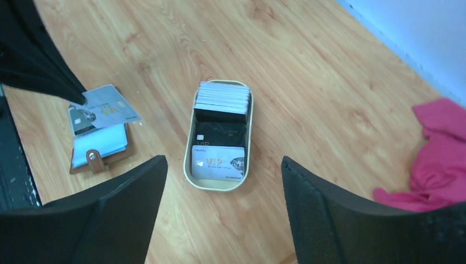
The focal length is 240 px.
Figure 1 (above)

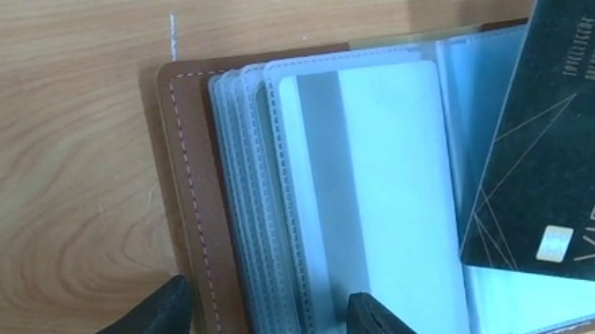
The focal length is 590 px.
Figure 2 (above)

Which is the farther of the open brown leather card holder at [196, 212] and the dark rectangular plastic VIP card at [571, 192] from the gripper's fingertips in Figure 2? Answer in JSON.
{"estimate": "dark rectangular plastic VIP card"}
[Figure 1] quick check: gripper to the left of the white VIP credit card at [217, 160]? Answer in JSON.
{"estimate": false}
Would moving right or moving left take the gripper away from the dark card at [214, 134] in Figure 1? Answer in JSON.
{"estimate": "right"}
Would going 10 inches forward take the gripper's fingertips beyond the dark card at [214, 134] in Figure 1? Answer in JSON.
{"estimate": true}
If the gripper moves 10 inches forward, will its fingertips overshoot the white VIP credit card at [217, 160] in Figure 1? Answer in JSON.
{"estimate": true}
